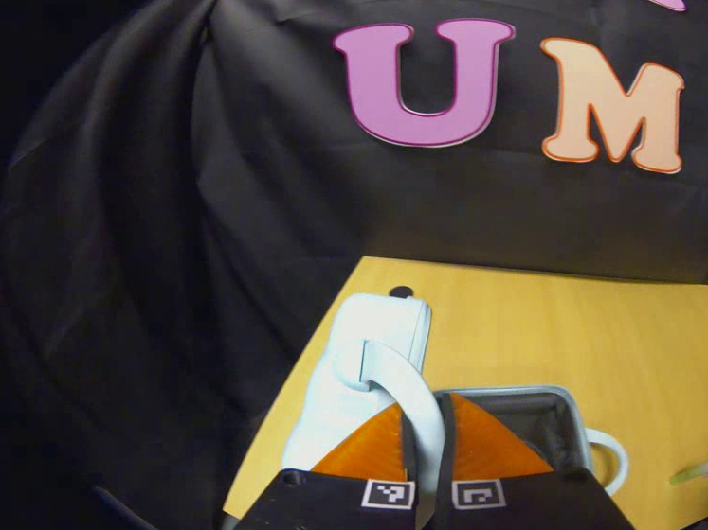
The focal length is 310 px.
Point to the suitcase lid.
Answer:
(360, 363)

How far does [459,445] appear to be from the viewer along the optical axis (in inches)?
3.44

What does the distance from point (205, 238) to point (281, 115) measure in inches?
15.74

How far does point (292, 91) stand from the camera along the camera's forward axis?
0.545m

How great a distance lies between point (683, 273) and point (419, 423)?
92.6 cm

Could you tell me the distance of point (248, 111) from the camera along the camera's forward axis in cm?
60.2

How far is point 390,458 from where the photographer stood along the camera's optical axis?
0.084 meters

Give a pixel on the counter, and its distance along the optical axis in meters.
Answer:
[588, 344], 0.441 meters

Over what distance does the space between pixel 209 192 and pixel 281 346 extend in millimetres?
597

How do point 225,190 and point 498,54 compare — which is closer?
point 498,54

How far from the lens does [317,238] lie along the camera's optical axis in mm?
805

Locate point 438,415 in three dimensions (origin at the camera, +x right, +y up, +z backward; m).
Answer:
(0.032, -0.073, -0.110)

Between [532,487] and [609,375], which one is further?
[609,375]

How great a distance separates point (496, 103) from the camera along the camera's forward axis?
1.420ft

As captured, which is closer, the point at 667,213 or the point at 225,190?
the point at 667,213

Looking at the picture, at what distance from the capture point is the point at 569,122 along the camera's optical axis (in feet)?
1.301

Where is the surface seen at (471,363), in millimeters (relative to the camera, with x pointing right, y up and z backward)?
(201, -202, -480)

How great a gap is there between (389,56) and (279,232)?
556mm

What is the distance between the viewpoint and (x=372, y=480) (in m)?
0.069
